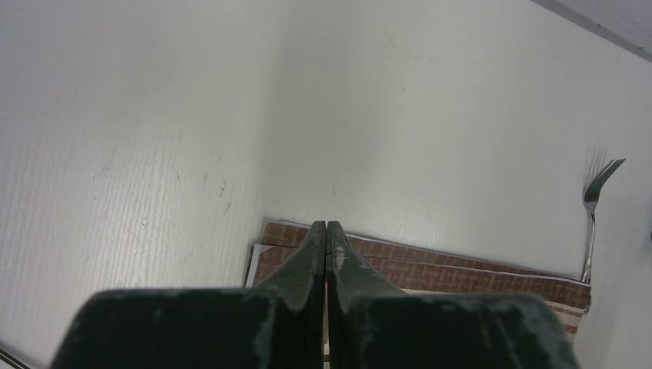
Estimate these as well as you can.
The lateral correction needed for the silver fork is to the right.
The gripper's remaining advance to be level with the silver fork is 15.5 cm.
